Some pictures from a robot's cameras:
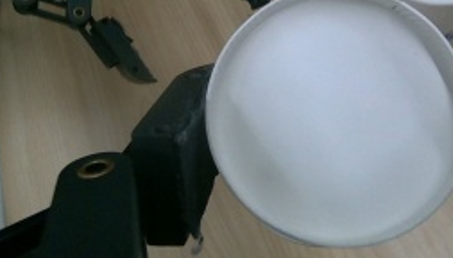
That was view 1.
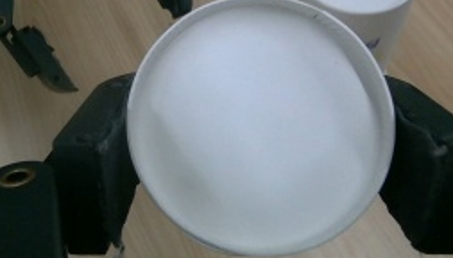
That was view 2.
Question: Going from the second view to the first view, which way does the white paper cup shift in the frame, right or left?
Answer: Right.

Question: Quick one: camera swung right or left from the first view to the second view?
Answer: Right.

